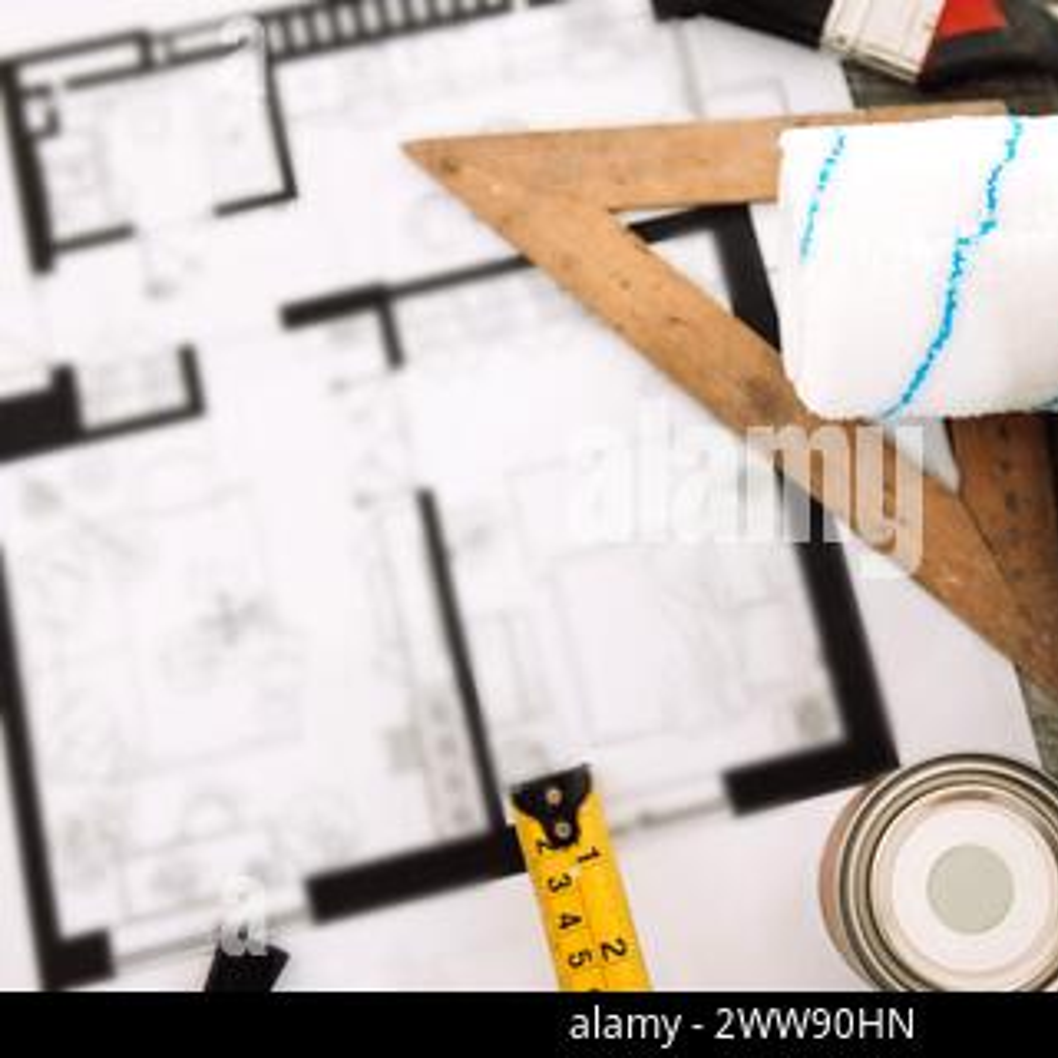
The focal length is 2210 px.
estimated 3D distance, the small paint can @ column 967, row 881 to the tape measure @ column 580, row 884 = 10.0 centimeters.
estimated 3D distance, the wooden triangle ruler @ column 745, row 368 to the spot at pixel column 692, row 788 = 11.3 centimeters.
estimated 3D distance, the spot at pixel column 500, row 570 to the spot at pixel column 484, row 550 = 0.7 centimeters.
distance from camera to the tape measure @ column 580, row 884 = 56.9 centimeters.
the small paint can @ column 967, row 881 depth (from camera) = 54.4 centimeters.
